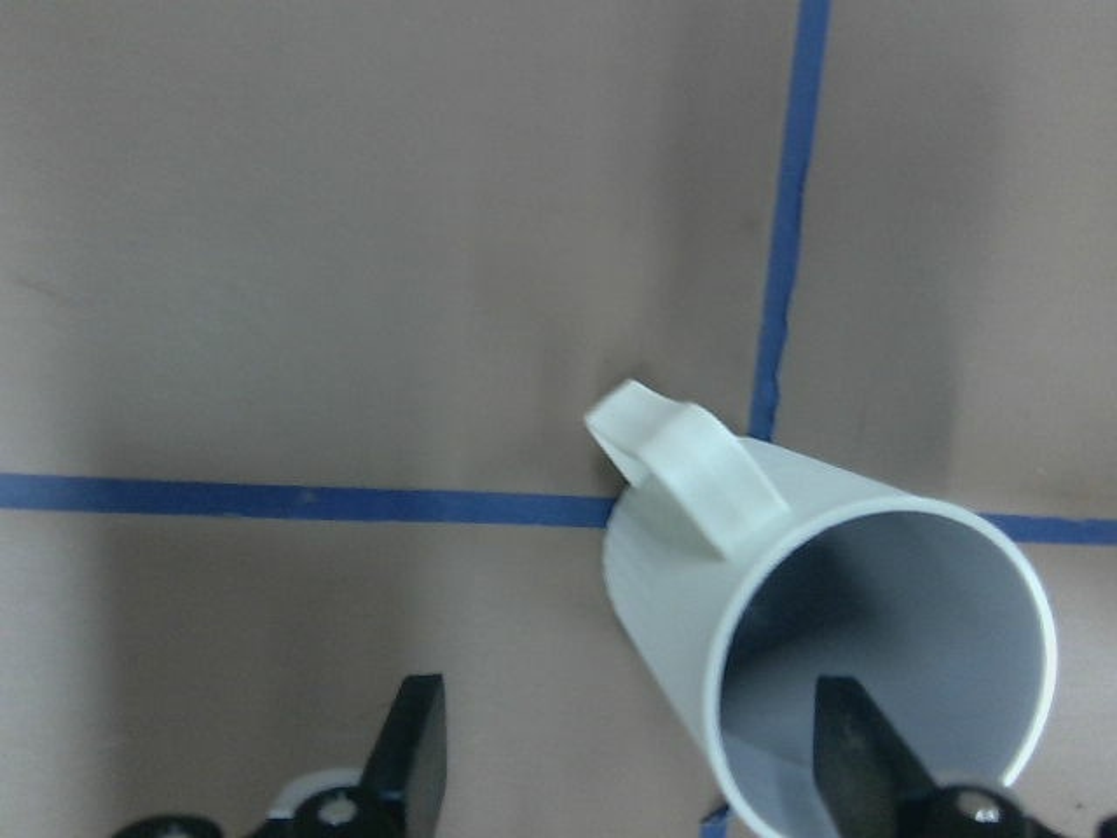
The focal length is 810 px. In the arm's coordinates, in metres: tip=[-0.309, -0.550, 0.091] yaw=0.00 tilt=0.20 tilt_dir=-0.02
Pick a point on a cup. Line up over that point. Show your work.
Cup: pixel (897, 589)
Going straight down, the gripper lands at: (543, 572)
Error right in the image ≈ 0.091 m
Error up in the image ≈ 0.003 m
Image right, in the arm's axes = (cos(yaw), sin(yaw)) = (cos(0.00), sin(0.00)) = (1.000, 0.000)
Image up, in the arm's axes = (-sin(yaw), cos(yaw)) = (0.000, 1.000)
Move = error right * image right + error up * image up = 0.091 * (1.000, 0.000) + 0.003 * (0.000, 1.000) = (0.091, 0.003) m
Target = tip + move = (-0.309, -0.550) + (0.091, 0.003) = (-0.218, -0.547) m
Length of the move = sqrt(0.091^2 + 0.003^2) = 0.091 m
Lined up to begin with (within 0.02 m)? 0.091 >= 0.02, so no
